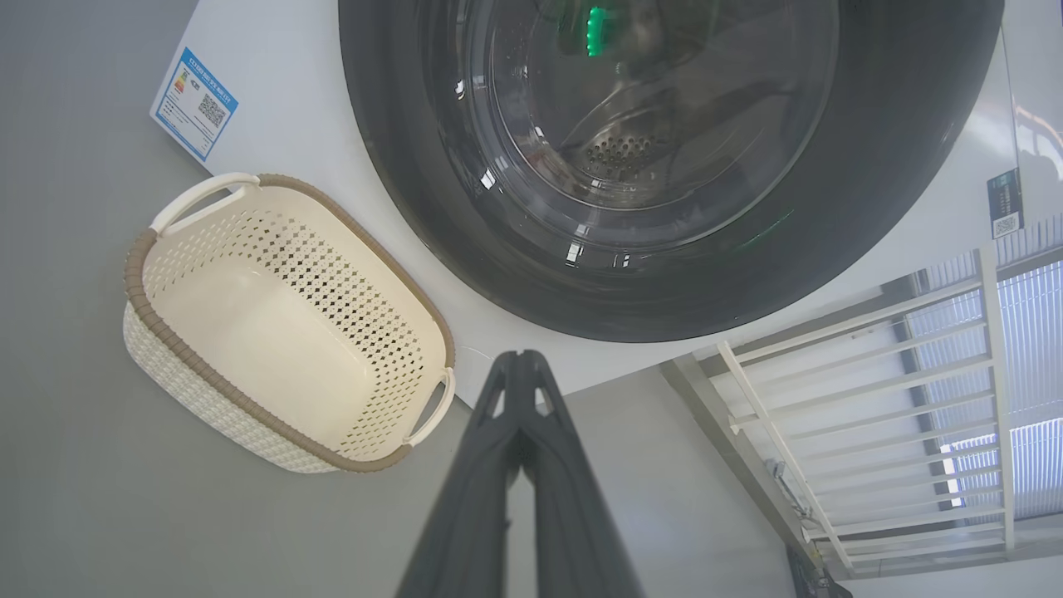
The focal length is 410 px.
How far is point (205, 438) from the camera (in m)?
0.370
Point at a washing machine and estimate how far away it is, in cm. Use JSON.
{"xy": [640, 173], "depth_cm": 39.5}
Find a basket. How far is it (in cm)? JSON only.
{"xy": [286, 330], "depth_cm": 48.1}
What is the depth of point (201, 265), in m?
0.414
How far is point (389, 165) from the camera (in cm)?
36.7
